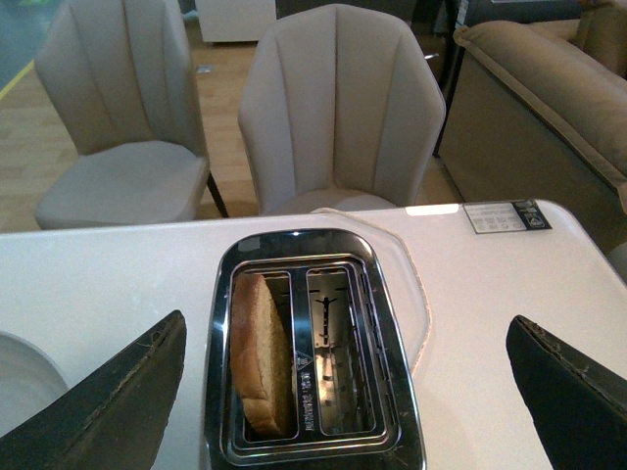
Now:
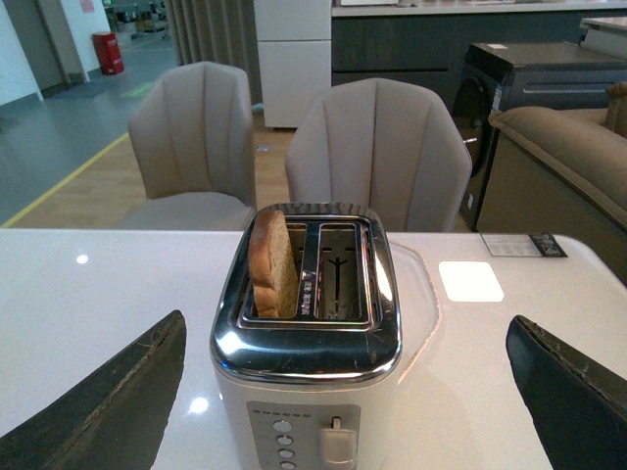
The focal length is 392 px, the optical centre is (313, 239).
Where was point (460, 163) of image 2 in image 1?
[433, 107]
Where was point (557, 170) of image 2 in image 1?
[528, 101]
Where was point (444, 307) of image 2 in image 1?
[434, 308]
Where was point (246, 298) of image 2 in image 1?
[234, 408]
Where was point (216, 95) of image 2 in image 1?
[141, 25]
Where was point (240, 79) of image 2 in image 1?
[169, 5]
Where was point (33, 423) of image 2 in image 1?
on the gripper
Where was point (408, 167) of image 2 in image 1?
[375, 112]
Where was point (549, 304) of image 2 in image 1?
[537, 288]
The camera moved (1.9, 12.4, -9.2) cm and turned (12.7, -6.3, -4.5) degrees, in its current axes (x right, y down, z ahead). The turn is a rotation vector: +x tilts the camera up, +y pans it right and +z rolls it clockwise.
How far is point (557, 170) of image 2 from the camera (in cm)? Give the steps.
Match in image 1: (528, 101)
Lens distortion: small
Without the rotation = (528, 101) rotated by (-12.7, 6.3, 4.5) degrees = (583, 206)
Disparity in y = 206 - 170 = 36 px
Pixels from centre = 206 - 239 = -33 px
Depth = (focal length * move down - pixels from centre * move ahead) / disparity = (392 * 12.4 - (-33) * (-9.2)) / 36 = (4860.8 - 303.6) / 36 = 4557.2 / 36 = 126.6 cm
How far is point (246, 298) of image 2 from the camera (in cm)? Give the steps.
Match in image 1: (234, 408)
Lens distortion: small
Without the rotation = (234, 408) rotated by (-12.7, 6.3, 4.5) degrees = (253, 513)
Disparity in y = 513 - 298 = 215 px
Pixels from centre = 513 - 239 = 274 px
Depth = (focal length * move down - pixels from centre * move ahead) / disparity = (392 * 12.4 - 274 * (-9.2)) / 215 = (4860.8 - (-2520.8)) / 215 = 7381.6 / 215 = 34.3 cm
